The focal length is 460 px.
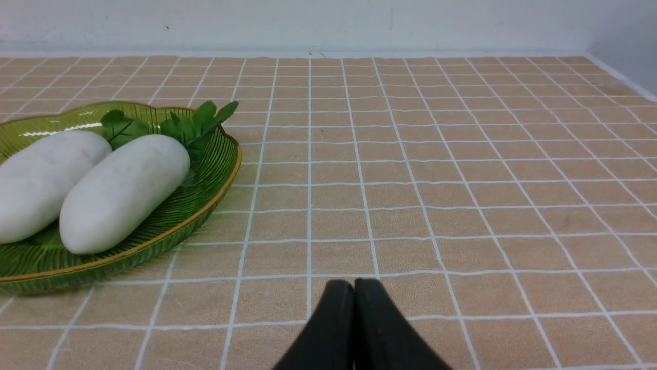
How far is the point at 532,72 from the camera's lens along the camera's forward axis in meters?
0.686

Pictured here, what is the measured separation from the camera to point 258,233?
370mm

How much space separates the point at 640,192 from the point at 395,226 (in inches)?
9.23

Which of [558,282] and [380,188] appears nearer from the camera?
[558,282]

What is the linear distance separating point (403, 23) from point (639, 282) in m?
0.535

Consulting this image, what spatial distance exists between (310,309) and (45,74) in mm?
582

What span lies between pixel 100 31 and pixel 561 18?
71.3 centimetres

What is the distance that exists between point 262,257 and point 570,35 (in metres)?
0.670

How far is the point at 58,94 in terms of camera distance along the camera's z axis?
0.599m

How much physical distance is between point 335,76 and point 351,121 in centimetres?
15.1

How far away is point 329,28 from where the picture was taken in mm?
732

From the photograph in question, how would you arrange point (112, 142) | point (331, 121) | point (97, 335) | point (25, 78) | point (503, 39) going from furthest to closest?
point (503, 39)
point (25, 78)
point (331, 121)
point (112, 142)
point (97, 335)

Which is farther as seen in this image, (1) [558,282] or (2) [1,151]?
(2) [1,151]

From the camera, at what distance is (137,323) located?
293mm

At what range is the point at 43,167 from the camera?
0.343m

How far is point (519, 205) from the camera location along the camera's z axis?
1.333 feet

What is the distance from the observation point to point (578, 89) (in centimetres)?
62.8

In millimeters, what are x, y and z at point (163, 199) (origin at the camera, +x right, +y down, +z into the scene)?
(-140, 5, 374)

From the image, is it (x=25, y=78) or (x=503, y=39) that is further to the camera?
(x=503, y=39)

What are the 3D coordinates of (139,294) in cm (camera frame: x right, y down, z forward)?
(-13.3, 6.8, 31.4)

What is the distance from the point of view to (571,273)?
0.335 metres

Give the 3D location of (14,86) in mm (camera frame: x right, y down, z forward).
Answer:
(-429, -142, 618)

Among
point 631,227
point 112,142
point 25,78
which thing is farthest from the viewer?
point 25,78
